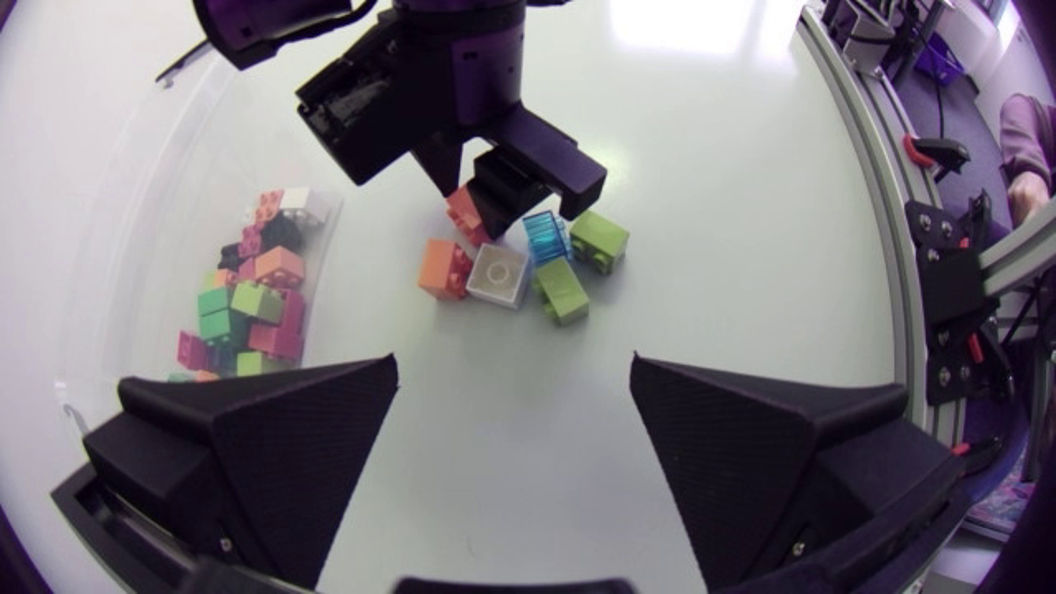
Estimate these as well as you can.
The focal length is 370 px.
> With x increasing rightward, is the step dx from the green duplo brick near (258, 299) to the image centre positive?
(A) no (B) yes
B
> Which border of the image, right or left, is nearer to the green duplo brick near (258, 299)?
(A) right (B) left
B
